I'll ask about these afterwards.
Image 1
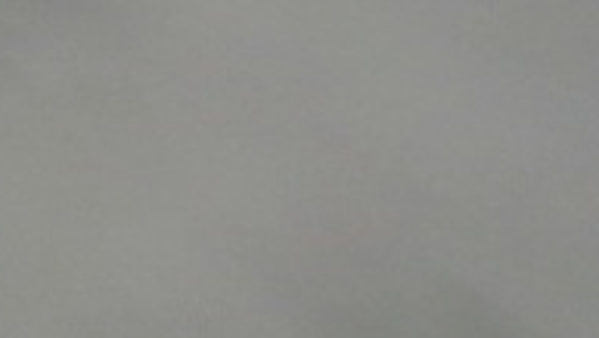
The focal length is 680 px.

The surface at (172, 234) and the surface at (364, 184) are seven centimetres apart.
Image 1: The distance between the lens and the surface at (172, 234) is twenty-two centimetres.
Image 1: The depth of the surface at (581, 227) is twenty-one centimetres.
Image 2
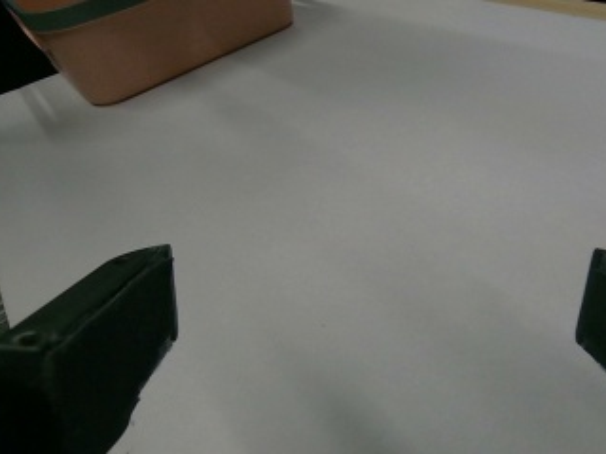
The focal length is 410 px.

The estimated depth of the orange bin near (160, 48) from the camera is forty-one centimetres.
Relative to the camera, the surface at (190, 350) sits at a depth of twenty centimetres.
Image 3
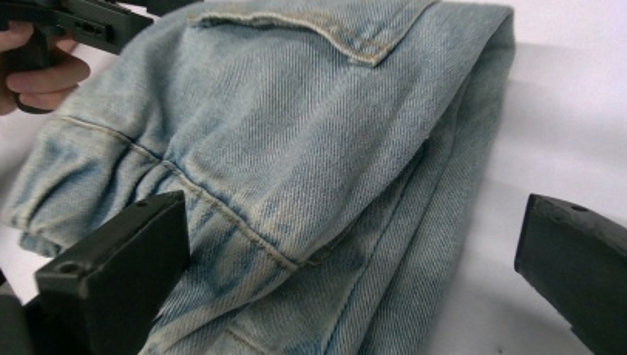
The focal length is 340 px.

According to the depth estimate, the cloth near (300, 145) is ten centimetres from the camera.
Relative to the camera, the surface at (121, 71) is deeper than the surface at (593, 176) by three centimetres.
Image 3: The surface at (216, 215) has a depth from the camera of ten centimetres.
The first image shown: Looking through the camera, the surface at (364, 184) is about twenty-three centimetres away.
